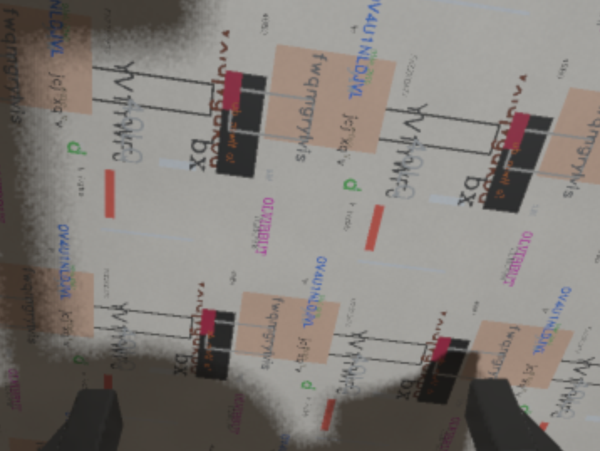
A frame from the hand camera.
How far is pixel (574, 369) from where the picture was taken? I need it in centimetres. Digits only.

15.2

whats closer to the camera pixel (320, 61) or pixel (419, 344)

pixel (320, 61)

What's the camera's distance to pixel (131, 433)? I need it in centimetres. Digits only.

16.1

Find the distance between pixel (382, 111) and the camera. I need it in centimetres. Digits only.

12.1

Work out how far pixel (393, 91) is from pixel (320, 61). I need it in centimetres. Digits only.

1.4

